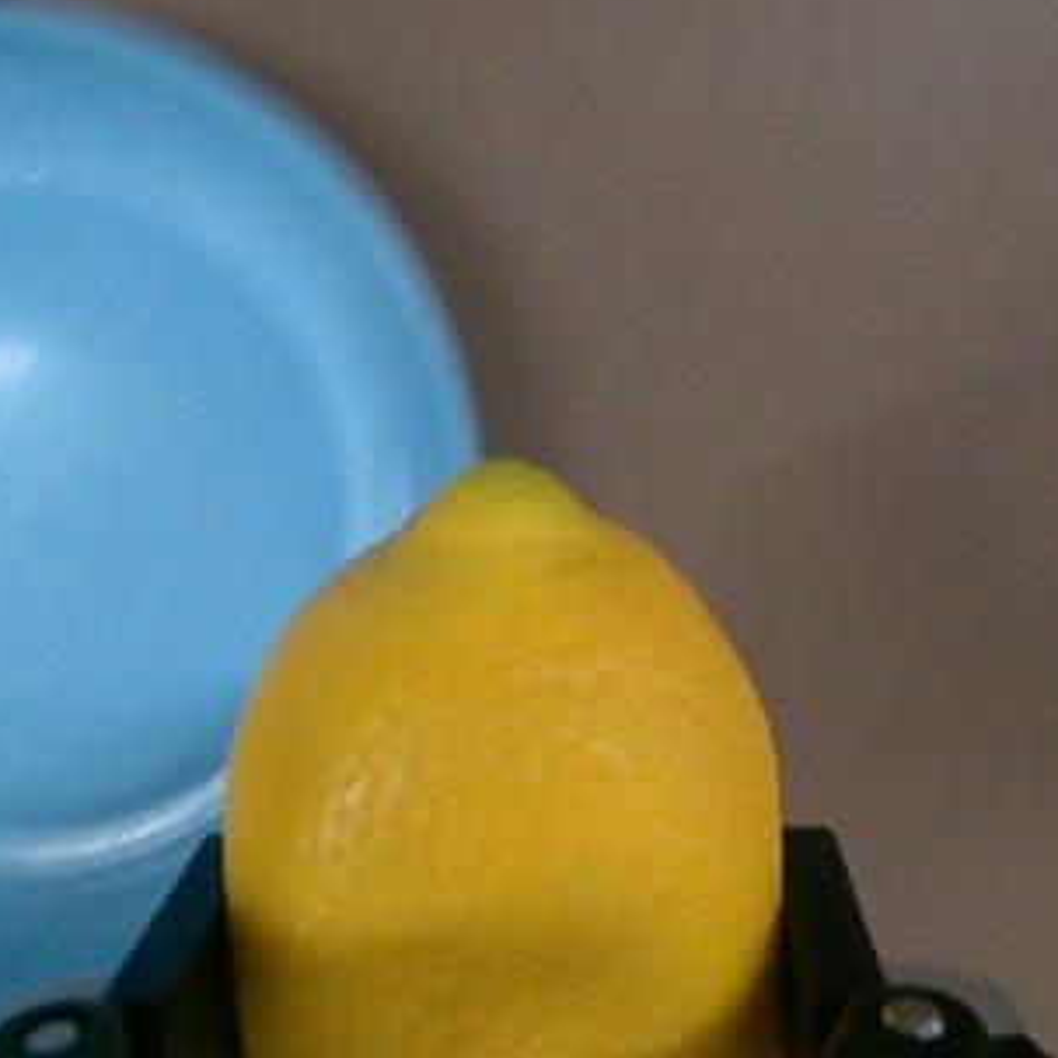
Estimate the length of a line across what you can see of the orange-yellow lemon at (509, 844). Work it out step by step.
True size ≈ 5.9 cm
Edge pixels: (224, 850), (779, 840)
Apparent size = √((779 - 224)² + (850 - 840)²) = 555 px
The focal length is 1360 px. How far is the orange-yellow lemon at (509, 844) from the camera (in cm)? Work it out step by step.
Depth = focal length · true size / apparent size = 1360 · 5.9 / 555 = 14.5 cm
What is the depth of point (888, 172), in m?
0.290
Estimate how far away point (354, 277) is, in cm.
27.6
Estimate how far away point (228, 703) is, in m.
0.282
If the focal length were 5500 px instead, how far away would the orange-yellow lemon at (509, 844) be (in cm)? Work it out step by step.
Depth = focal length · true size / apparent size = 5500 · 5.9 / 555 = 58.5 cm
